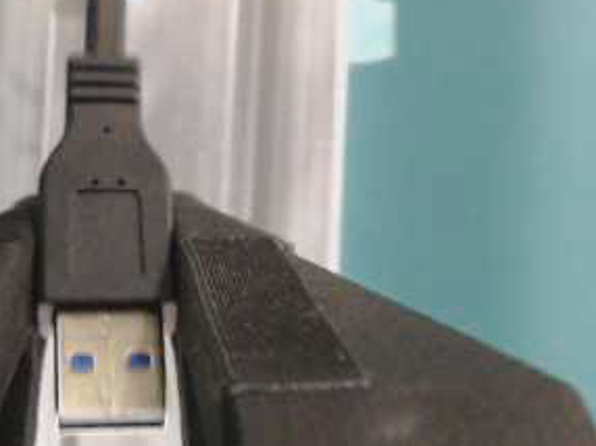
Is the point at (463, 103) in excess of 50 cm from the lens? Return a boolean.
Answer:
false
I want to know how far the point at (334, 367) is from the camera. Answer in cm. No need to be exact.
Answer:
9 cm
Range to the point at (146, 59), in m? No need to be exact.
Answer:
0.23 m
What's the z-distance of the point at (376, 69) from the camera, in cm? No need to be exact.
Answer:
25 cm
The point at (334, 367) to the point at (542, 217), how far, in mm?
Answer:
163 mm
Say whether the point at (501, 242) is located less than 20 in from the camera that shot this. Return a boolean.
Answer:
true
